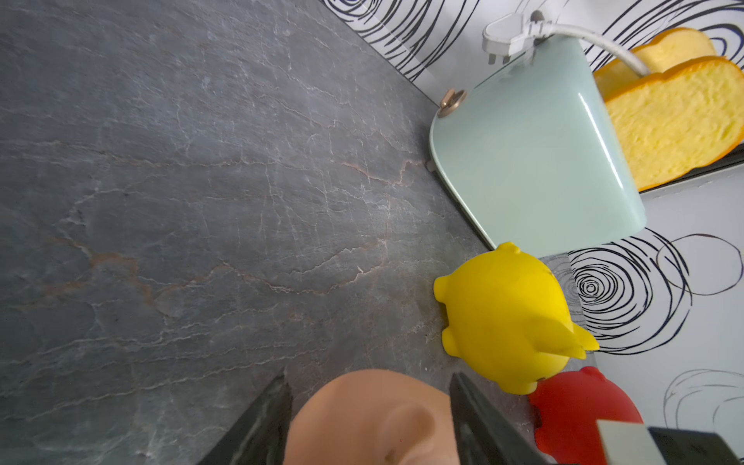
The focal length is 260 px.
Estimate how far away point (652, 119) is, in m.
0.23
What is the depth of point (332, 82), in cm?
25.7
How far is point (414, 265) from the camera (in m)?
0.27
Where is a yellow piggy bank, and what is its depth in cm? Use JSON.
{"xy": [512, 331], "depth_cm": 20.8}
